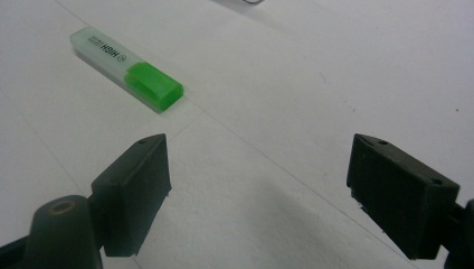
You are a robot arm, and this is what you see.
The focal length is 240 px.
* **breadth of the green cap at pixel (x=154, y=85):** 2.2 cm
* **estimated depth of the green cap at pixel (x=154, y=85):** 17.4 cm
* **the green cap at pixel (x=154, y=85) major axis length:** 4.3 cm
